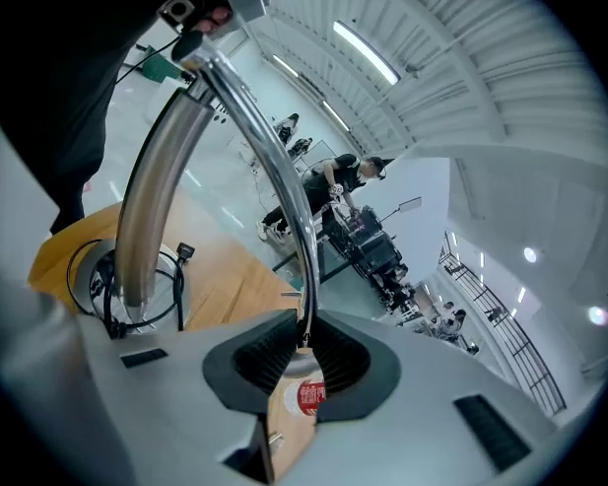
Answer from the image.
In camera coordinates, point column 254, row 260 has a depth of 1.2 ft.
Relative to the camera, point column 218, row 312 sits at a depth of 0.7 ft.
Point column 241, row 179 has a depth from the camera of 7.1 ft.
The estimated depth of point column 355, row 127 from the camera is 10.6 ft.
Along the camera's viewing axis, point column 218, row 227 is 1.1 ft out.
